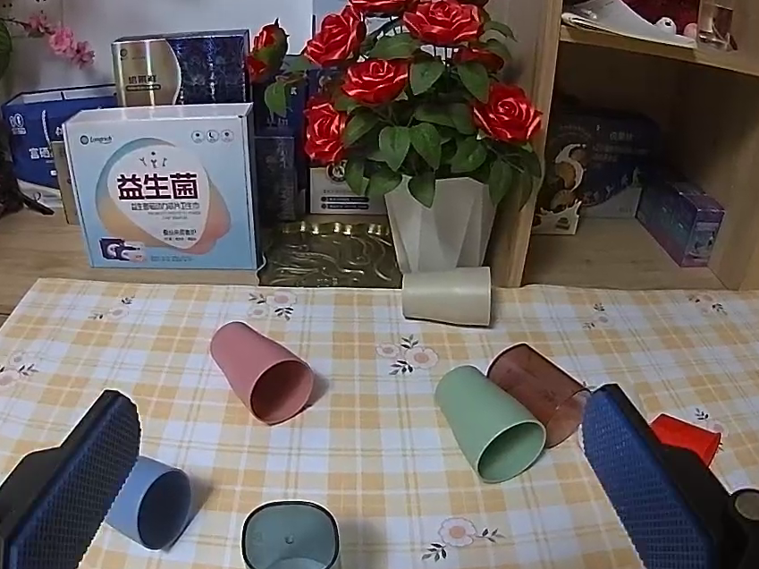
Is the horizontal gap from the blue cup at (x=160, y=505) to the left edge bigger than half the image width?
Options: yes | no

no

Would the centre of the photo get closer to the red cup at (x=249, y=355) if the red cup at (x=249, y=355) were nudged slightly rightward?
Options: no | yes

yes

